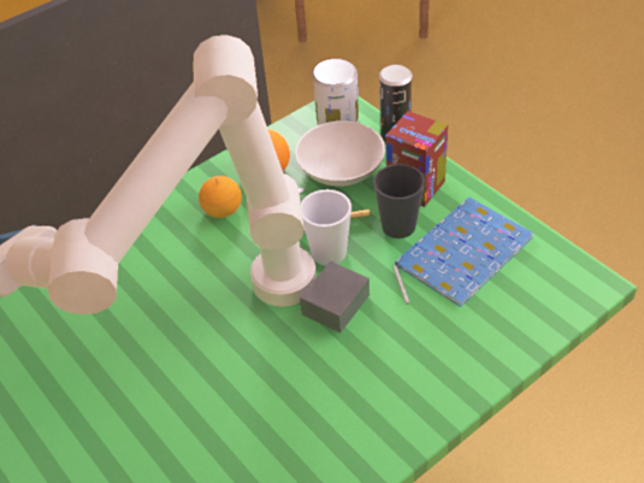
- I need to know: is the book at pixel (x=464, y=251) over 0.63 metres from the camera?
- Yes.
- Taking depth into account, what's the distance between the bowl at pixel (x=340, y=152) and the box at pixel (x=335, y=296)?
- 0.34 metres.
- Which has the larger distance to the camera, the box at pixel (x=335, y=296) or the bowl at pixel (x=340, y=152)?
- The bowl.
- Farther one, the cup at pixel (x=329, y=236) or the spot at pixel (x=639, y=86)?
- The spot at pixel (x=639, y=86).
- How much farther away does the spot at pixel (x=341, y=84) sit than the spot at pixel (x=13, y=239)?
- 0.35 metres.
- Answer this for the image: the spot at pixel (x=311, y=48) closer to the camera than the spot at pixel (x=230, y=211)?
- No.
